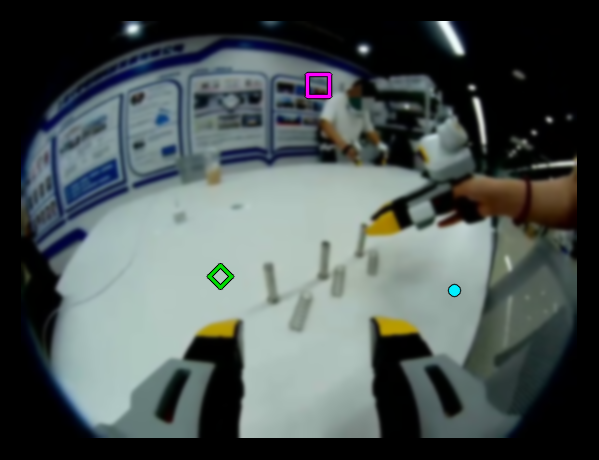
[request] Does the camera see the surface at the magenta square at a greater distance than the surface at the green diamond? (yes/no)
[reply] yes
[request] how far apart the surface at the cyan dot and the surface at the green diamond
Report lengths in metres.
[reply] 0.378
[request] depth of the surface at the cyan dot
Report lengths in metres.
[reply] 0.214
